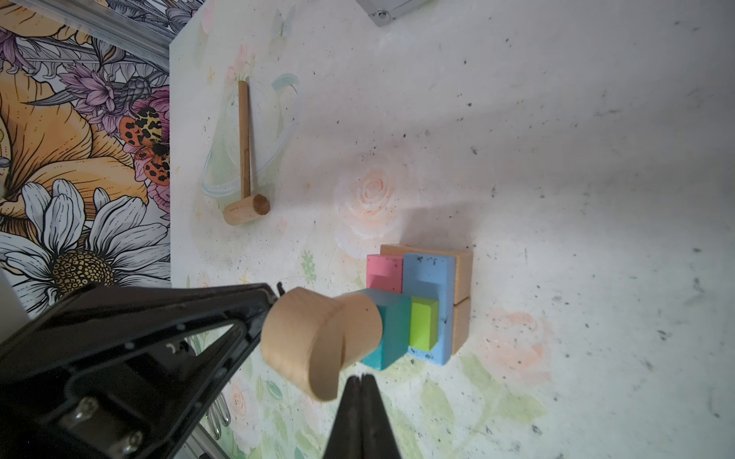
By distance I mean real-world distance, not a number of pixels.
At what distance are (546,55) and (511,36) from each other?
26mm

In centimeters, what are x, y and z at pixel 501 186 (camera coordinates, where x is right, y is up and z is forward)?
(9.3, 3.5, 16.9)

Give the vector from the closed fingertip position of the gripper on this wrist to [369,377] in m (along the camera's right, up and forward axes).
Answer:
(0.004, 0.006, -0.003)

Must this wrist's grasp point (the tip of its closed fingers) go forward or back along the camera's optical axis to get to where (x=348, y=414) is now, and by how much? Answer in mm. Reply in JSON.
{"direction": "back", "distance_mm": 21}

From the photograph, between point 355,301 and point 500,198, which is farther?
point 500,198

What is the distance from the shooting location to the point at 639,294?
0.433 feet

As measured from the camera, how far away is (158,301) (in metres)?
0.106

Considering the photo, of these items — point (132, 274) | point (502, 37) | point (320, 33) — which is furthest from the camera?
point (132, 274)

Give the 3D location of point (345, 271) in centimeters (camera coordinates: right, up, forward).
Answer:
(-1.5, -2.7, 25.4)

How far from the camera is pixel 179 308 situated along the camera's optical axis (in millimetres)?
102

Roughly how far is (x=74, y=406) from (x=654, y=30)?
0.287 m

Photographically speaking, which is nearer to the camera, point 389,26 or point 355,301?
point 355,301

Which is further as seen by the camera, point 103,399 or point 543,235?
point 543,235

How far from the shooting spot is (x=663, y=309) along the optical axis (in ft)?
0.417

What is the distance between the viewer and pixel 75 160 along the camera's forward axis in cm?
47.7

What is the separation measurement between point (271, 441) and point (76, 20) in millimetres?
745

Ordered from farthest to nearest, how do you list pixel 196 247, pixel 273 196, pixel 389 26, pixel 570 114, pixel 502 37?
pixel 196 247, pixel 273 196, pixel 389 26, pixel 502 37, pixel 570 114

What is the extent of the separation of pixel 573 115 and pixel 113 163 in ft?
2.376

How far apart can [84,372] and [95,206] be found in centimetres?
59.8

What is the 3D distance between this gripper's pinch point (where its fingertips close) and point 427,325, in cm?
6.1

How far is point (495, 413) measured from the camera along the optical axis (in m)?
0.174

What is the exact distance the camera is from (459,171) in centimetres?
18.5

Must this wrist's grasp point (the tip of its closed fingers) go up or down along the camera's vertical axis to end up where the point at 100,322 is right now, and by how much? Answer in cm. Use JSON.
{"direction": "up", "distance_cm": 2.3}

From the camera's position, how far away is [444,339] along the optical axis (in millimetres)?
150

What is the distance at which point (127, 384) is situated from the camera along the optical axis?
0.101m

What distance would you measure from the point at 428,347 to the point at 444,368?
2.74 inches

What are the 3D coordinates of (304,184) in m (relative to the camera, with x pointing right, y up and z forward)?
(-0.063, 0.061, 0.289)
